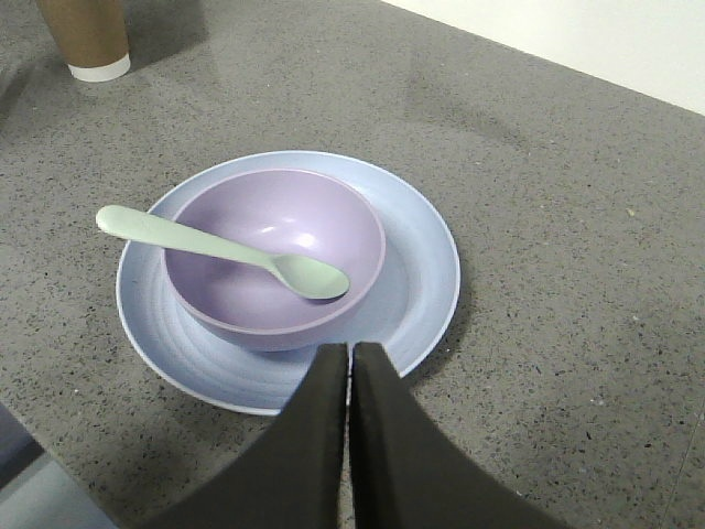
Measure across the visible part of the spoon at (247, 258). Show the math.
True span ≈ 15.8 cm
Edges: (100, 210), (346, 290)
Apparent span = √((346 − 100)² + (290 − 210)²) = 259 px
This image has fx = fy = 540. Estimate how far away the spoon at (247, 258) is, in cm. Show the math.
Depth = focal length × true span / apparent span = 540 × 15.8 / 259 = 32.9 cm
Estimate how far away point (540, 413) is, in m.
0.33
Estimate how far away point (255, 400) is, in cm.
31.2
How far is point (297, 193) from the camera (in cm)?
38.7
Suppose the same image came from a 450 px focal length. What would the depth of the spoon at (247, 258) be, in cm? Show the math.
Depth = focal length × true span / apparent span = 450 × 15.8 / 259 = 27.5 cm
